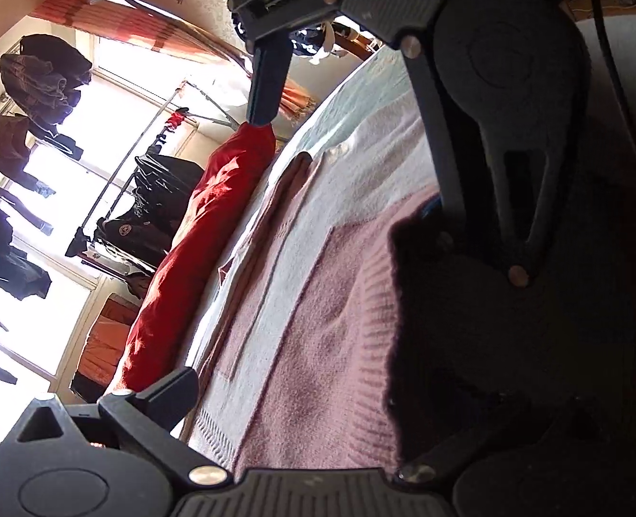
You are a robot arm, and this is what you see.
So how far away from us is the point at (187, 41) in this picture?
1.74 m
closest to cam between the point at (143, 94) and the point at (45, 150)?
The point at (45, 150)
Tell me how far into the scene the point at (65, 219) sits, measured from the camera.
2.21 m
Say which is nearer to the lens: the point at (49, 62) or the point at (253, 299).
The point at (253, 299)
